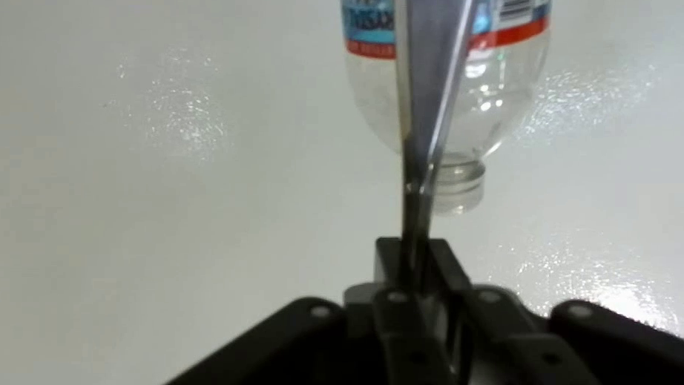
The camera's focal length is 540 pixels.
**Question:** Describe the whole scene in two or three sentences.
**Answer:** A black mechanical gripper at the bottom of the view holds a long, shiny metal piece that extends upward. Behind it is a clear plastic bottle with a blue, white and red label, its neck pointing toward the gripper. The background is a glossy whitish surface with bright, speckled light reflections.

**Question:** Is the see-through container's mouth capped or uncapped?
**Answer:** It is uncapped.

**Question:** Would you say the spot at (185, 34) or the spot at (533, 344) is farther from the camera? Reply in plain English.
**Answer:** I think the spot at (185, 34).

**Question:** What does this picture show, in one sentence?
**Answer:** A black gripper holds a shiny metal object in front of a clear plastic bottle on a glossy white surface.

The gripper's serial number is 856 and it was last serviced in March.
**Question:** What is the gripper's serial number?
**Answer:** 856

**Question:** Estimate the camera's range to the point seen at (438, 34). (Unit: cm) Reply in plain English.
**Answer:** Somewhere near 13.1 cm.

